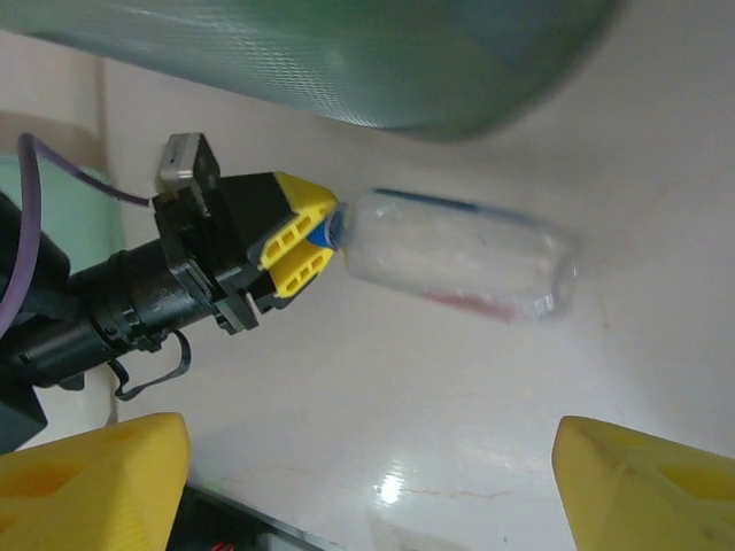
Measured from the fingertips, the bin at (345, 46) is 13 cm away.
Compared with the fingertips, the cap at (325, 230) sits off to the side by 3 cm left.
Along where the gripper points, the separation between its tips and the cap at (325, 230) is 20 cm.
